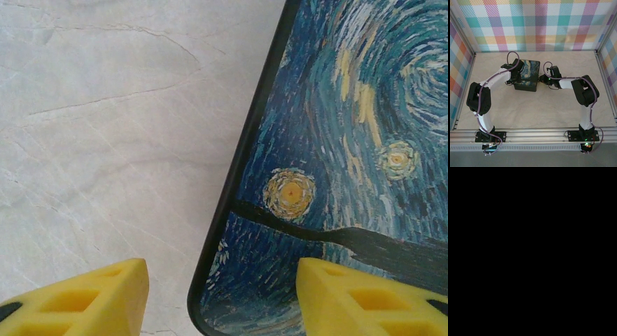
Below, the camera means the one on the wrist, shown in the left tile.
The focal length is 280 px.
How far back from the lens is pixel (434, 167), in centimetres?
9.0
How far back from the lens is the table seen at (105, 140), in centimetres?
18.0
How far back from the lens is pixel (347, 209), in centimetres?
9.2
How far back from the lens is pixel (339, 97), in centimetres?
9.0
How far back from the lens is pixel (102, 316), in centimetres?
6.0
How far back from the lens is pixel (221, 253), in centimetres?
9.3
